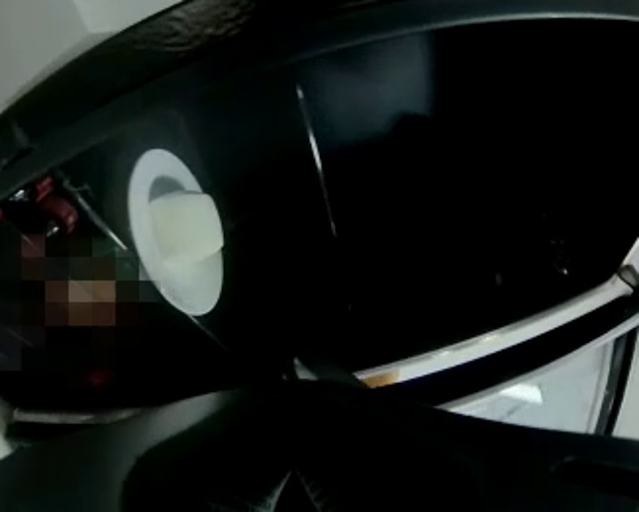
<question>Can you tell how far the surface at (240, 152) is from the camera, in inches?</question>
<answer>16.4 in</answer>
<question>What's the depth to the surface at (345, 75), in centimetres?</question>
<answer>36.5 cm</answer>
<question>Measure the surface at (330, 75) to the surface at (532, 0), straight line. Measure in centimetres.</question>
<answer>33.0 cm</answer>
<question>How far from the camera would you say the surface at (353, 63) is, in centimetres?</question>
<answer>35.5 cm</answer>
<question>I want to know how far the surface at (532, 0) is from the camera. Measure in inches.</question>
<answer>3.0 in</answer>
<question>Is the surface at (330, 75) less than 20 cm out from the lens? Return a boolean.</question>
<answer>false</answer>
